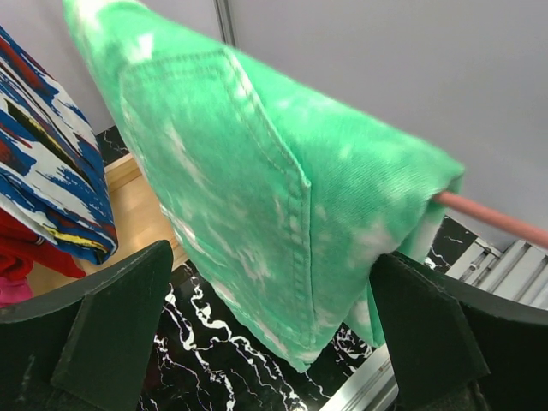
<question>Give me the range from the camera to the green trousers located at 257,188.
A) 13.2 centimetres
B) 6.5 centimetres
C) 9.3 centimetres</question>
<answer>A</answer>
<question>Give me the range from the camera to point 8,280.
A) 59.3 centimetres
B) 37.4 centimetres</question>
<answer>B</answer>
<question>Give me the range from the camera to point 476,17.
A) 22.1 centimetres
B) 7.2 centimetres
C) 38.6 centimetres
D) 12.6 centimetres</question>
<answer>C</answer>
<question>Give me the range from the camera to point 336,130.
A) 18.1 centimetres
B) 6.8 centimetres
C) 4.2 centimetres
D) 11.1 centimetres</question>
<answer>D</answer>
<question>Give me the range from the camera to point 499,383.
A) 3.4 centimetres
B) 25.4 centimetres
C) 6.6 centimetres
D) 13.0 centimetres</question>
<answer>C</answer>
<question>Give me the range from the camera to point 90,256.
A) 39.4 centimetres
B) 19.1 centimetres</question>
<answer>A</answer>
